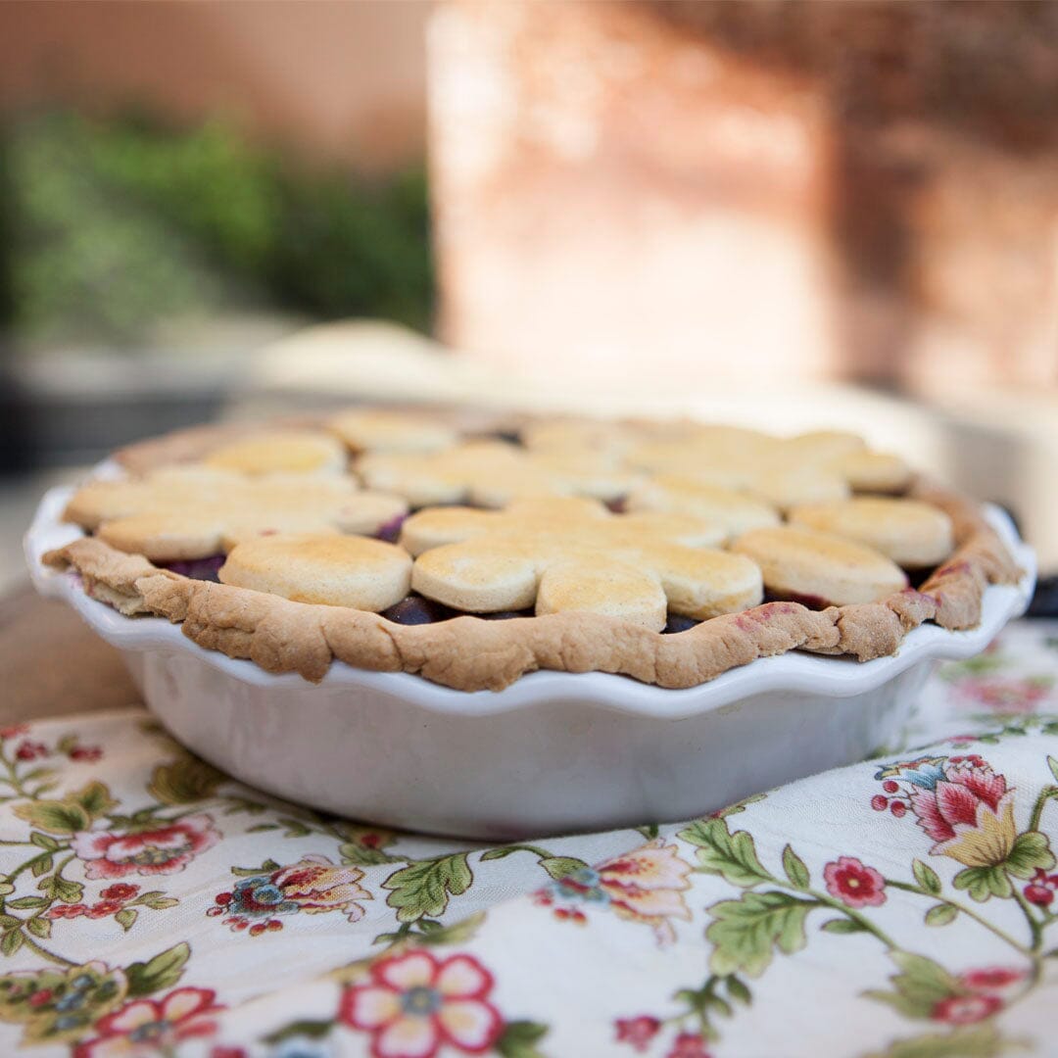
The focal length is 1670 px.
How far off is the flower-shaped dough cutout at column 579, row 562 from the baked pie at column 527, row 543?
1.9 cm.
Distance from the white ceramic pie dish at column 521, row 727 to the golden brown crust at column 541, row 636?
2.6 cm.
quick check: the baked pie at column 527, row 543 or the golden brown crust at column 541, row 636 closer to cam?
The golden brown crust.
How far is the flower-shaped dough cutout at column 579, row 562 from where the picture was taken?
45.6 cm.
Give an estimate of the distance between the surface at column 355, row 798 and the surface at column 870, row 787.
13.4 cm.
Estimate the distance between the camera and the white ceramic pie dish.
41.2 cm.
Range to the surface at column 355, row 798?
44.1 cm.
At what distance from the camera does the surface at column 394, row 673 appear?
40.1 cm.
